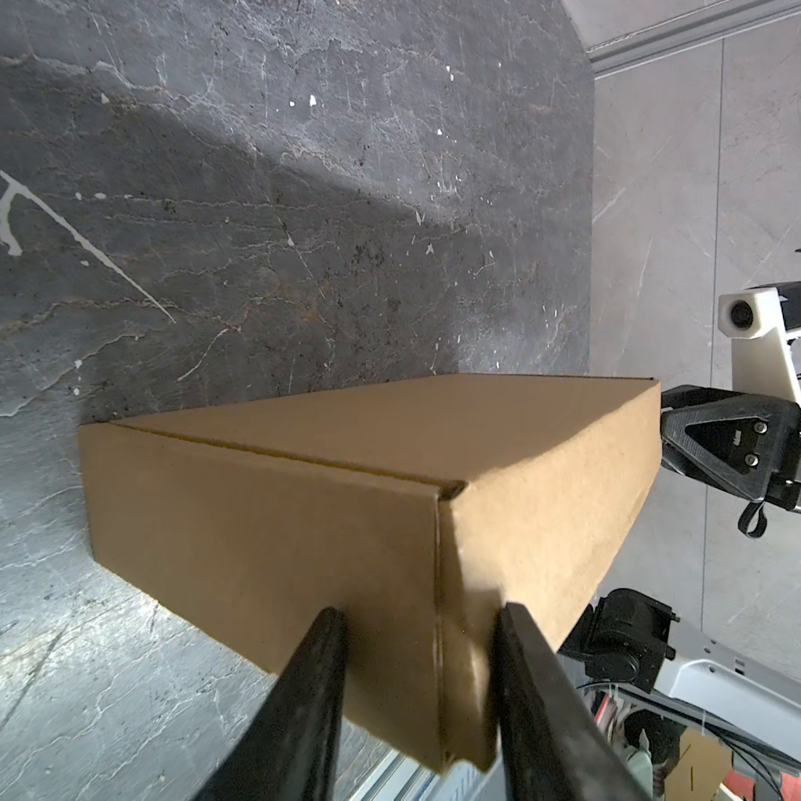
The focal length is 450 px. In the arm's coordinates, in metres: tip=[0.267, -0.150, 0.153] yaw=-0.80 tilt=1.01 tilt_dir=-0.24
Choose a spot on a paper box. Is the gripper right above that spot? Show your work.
Paper box: at (300, 528)
Going straight down, the gripper lands at: (417, 639)
Gap right in the image ≈ -0.010 m
Gap up in the image ≈ 0.020 m
Image right, in the arm's axes = (cos(yaw), sin(yaw)) = (cos(-0.80), sin(-0.80)) = (0.697, -0.717)
Image up, in the arm's axes = (-sin(yaw), cos(yaw)) = (0.717, 0.697)
Move = gap right * image right + gap up * image up = -0.010 * (0.697, -0.717) + 0.020 * (0.717, 0.697) = (0.007, 0.021) m
New position = tip + move = (0.267, -0.150) + (0.007, 0.021) = (0.274, -0.129) m
Length of the move = sqrt(0.007^2 + 0.021^2) = 0.022 m
Lined up (within 0.02 m)? 0.022 >= 0.02, so no
